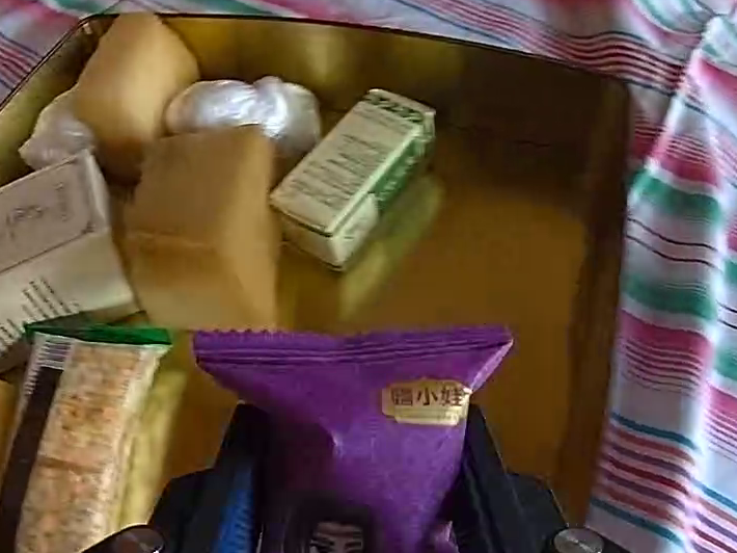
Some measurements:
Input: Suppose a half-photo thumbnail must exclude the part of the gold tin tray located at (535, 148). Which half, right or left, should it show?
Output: left
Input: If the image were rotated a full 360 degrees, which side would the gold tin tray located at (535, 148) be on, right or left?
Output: right
